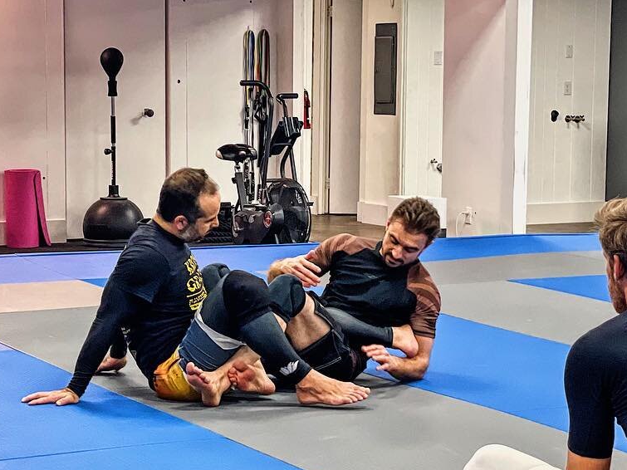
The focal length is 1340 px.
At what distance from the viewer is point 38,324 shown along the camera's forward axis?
648cm

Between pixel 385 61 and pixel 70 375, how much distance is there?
8.41m

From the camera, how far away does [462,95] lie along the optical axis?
1147cm

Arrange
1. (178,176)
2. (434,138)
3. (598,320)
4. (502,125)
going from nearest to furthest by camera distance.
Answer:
1. (178,176)
2. (598,320)
3. (502,125)
4. (434,138)

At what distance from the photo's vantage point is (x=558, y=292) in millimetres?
7578

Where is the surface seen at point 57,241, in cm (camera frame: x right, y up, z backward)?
(-230, -5, -1198)

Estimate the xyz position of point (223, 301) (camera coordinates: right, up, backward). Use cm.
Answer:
(-31, -23, -463)

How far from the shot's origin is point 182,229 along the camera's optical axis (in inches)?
186

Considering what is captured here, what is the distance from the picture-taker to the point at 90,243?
451 inches

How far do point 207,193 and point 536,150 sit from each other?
9843mm

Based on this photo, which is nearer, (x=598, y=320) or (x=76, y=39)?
(x=598, y=320)

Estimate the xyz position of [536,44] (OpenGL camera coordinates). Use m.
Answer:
(2.28, 1.94, -13.93)

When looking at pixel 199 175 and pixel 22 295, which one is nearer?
pixel 199 175

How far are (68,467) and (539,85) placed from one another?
1065cm

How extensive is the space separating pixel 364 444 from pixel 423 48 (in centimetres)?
885

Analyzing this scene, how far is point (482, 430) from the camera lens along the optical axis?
15.1 ft

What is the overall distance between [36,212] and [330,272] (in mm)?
6749

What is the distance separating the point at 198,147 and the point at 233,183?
77 centimetres

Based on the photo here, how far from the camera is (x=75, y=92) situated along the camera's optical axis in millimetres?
12012

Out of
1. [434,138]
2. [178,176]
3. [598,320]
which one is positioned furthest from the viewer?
[434,138]

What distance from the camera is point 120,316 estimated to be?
469 centimetres

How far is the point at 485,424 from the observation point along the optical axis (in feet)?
15.4

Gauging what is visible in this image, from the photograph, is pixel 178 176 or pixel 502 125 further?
pixel 502 125
